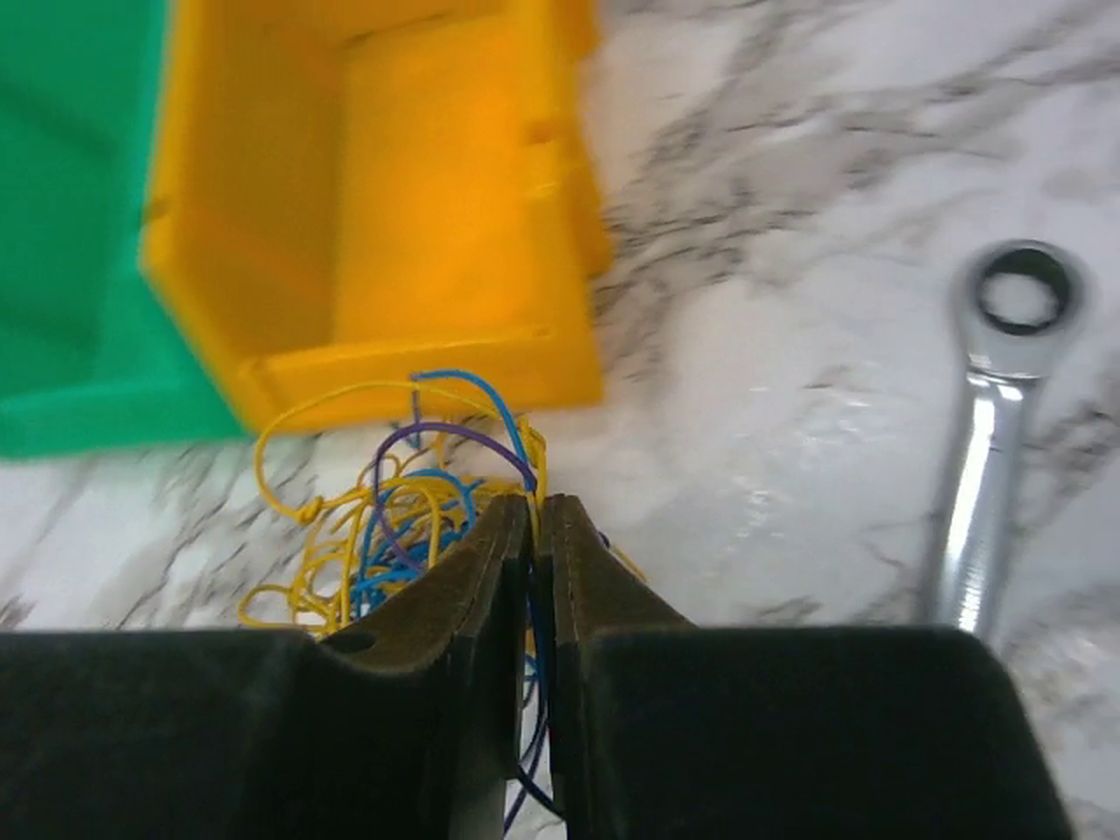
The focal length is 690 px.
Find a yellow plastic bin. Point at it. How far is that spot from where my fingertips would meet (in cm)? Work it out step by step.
Where the fingertips would meet: at (536, 514), depth: about 14.9 cm
Yellow plastic bin: at (375, 202), depth: about 26.8 cm
Forward = object depth - fingertip depth = 26.8 - 14.9 = 11.9 cm
Right of the fingertips: about -6.8 cm
Down from the fingertips: about -10.6 cm
Total distance = sqrt(forward^2 + right^2 + down^2) = sqrt(11.9^2 + (-6.8)^2 + (-10.6)^2) = 17.3 cm
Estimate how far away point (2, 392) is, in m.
0.257
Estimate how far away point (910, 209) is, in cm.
21.2
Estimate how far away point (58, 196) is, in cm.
28.4
